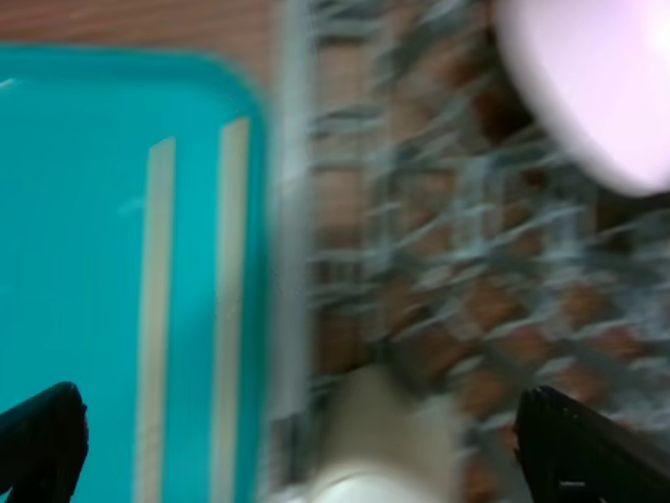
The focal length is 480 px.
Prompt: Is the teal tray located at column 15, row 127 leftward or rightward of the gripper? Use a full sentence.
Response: In the photo, the teal tray located at column 15, row 127 is found to the left of the gripper.

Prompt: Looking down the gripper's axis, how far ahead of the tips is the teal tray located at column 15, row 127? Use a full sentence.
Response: The remaining forward travel before the fingers are even with the teal tray located at column 15, row 127 is 20.0 centimetres.

